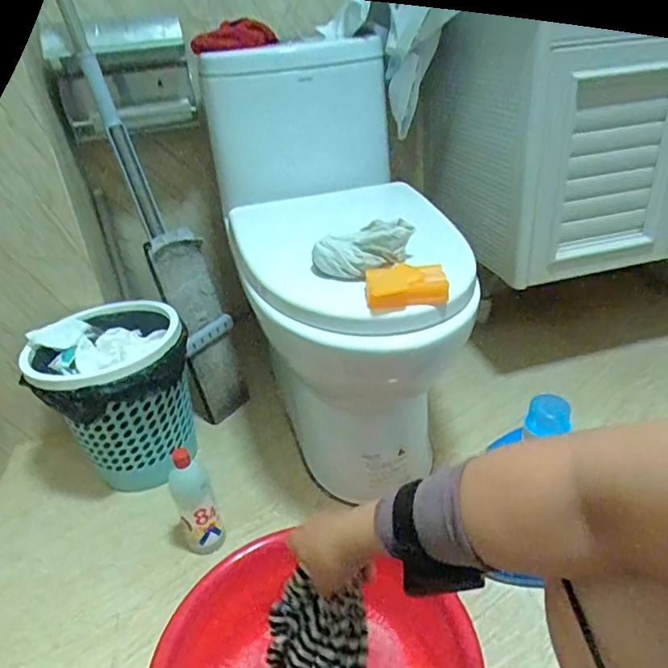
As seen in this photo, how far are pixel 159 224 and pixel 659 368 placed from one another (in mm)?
1058

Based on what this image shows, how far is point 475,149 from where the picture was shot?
3.166 feet

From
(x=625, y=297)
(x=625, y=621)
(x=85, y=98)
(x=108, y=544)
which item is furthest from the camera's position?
(x=625, y=297)

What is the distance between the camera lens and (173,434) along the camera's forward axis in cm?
97.8

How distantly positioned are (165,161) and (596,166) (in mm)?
822

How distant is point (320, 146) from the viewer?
112.6 centimetres

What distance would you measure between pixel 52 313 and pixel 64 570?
0.462 metres

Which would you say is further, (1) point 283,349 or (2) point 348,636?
(1) point 283,349

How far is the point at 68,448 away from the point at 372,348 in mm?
799

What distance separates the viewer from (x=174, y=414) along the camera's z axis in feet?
3.164

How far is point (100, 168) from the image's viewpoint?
1.088 metres

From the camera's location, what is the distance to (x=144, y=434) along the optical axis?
93.4cm

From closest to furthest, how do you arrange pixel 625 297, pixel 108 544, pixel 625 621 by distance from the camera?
pixel 625 621 → pixel 108 544 → pixel 625 297

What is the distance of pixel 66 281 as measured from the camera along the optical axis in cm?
100.7

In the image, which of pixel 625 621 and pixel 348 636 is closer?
pixel 625 621

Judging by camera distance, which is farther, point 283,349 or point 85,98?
point 85,98

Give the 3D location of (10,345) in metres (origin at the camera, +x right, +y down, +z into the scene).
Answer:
(-0.616, 0.022, 1.024)

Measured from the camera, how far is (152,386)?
2.926 ft

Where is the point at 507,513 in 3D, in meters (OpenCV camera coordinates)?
(0.118, 0.122, 0.365)

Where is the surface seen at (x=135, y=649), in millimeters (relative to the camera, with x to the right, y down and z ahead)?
(-278, 442, 751)

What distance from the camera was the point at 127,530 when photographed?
3.019ft

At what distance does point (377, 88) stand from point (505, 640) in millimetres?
950

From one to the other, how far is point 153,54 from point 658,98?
88.6cm
